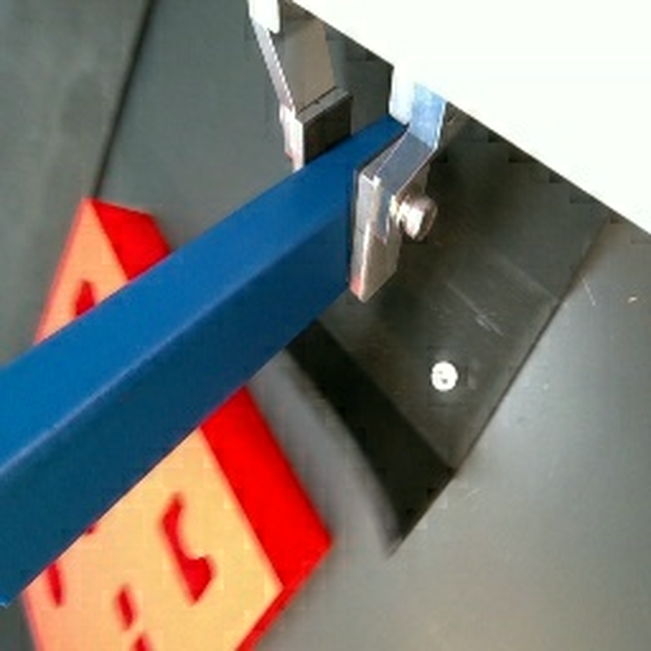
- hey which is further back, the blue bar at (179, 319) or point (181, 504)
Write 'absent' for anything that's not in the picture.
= point (181, 504)
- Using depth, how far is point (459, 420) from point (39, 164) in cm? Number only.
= 35.8
